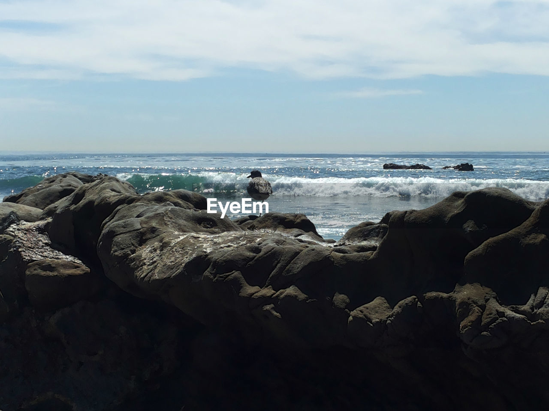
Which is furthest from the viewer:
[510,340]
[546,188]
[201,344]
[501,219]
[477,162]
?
[477,162]

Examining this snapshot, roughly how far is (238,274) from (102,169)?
165 feet

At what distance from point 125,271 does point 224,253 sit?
1194 millimetres

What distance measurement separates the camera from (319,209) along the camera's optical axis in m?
19.1

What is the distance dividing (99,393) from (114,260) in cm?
134

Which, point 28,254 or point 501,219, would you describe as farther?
point 28,254

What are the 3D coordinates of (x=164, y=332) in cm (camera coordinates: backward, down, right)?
(-565, 133, -114)

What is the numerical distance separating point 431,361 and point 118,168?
177ft

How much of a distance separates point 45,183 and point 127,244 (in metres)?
7.14

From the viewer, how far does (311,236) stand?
7.40 meters

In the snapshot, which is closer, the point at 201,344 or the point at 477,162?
the point at 201,344

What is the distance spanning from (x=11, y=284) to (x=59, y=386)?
1.51 m

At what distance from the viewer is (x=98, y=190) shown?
25.8ft

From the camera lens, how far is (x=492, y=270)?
416 centimetres

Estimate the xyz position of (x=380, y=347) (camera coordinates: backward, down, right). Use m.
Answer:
(-4.31, 1.13, 0.84)

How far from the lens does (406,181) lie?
29.1m

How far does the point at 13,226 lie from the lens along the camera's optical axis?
712 cm

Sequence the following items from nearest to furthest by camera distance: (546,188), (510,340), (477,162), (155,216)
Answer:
(510,340), (155,216), (546,188), (477,162)

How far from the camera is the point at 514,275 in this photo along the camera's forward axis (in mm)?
4094

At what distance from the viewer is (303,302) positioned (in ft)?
15.2

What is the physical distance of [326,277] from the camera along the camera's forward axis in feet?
15.8

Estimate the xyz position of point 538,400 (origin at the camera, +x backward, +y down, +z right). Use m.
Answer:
(-4.00, 1.44, 1.94)

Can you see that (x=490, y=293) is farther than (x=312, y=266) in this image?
No
